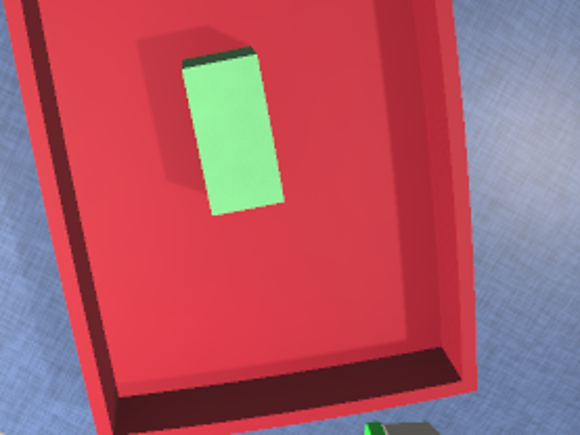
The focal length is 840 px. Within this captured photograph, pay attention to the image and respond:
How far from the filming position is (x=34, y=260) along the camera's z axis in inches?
16.59

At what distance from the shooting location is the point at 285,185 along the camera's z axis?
42.1 centimetres

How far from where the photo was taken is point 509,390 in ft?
1.574

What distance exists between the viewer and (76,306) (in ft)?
1.266

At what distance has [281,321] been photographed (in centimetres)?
44.4

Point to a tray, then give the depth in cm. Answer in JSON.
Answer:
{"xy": [348, 93], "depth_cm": 41.1}

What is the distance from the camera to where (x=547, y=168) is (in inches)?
17.29

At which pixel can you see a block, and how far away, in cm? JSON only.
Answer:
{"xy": [233, 130], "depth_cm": 37.5}

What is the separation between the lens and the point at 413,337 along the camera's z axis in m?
0.457
